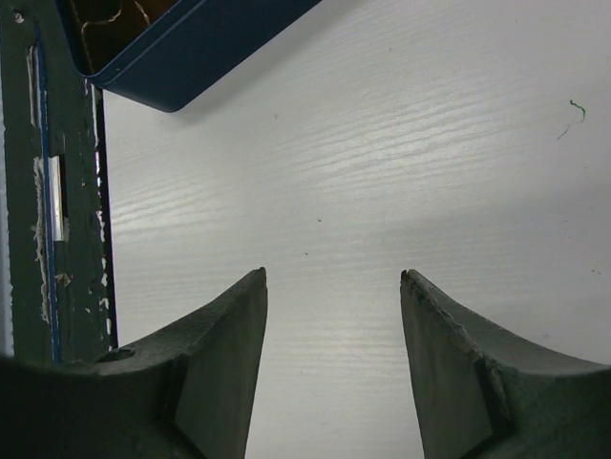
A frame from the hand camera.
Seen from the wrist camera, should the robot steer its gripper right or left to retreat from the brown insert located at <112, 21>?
right
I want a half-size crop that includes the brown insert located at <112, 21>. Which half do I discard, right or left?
right
